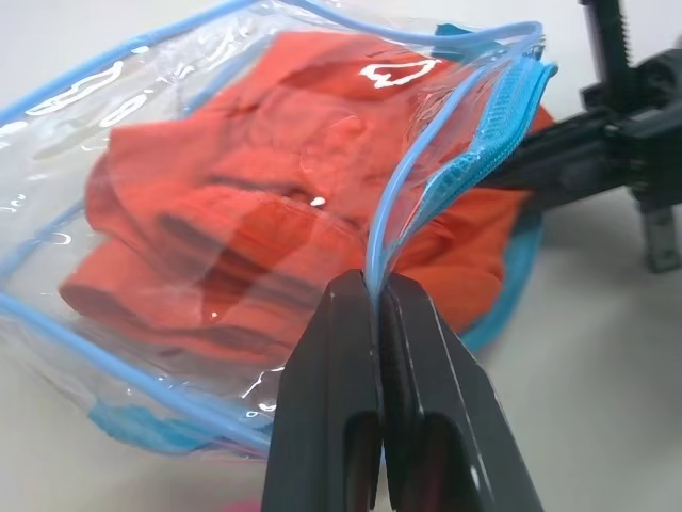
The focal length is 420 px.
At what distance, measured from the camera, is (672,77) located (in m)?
0.157

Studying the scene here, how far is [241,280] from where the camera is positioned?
0.521 ft

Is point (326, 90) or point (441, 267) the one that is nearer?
point (441, 267)

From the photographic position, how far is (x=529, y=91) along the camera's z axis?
0.388 feet

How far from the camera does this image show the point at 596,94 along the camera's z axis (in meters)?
0.178

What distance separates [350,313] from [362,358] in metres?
0.011

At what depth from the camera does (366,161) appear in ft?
0.587

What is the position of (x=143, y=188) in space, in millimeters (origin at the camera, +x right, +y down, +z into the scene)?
(-86, -30, 183)

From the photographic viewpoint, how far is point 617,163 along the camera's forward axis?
151 mm

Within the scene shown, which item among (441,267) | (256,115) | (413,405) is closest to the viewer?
(413,405)

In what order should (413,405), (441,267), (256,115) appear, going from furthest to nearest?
(256,115) > (441,267) > (413,405)

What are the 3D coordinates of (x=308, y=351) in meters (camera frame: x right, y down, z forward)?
(-0.005, 0.015, 0.067)

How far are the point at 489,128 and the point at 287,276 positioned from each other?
8.5cm

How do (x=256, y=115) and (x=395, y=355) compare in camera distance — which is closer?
(x=395, y=355)

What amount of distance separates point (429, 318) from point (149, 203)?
147 mm

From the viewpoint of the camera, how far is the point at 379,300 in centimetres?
8.1

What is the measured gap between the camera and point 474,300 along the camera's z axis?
0.143 meters

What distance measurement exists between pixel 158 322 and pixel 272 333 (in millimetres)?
46

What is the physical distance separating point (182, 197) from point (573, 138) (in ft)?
0.514

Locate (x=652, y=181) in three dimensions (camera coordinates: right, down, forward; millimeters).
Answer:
(109, -27, 144)

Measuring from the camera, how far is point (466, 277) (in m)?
0.144

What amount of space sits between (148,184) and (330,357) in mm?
154
